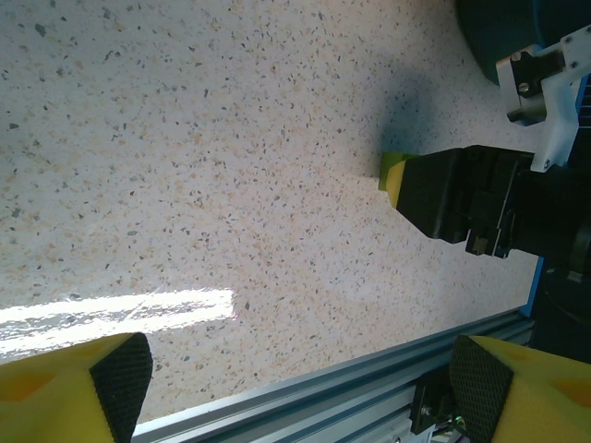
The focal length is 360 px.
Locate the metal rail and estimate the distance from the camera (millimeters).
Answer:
(369, 370), 346 millimeters

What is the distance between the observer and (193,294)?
0.208 metres

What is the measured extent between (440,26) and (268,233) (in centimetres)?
24.4

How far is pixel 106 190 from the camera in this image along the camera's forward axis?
0.551 feet

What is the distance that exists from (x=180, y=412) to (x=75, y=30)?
0.209 metres

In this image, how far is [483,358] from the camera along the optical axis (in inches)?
3.03

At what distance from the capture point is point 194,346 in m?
0.214

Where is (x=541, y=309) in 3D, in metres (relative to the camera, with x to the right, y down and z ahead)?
(0.467, 0.168, 0.674)

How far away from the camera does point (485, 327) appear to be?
0.523 m

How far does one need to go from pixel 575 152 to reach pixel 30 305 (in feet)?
2.680

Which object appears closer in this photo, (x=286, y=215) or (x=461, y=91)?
(x=286, y=215)

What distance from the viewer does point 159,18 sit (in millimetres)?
168

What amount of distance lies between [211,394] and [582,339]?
69.4cm

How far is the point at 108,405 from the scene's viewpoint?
0.243ft

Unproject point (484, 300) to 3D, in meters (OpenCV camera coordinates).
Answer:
(0.264, 0.111, 0.498)

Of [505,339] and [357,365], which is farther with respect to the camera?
[505,339]

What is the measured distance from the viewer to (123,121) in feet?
0.548

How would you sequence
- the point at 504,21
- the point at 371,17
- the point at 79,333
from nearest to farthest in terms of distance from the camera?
1. the point at 79,333
2. the point at 371,17
3. the point at 504,21
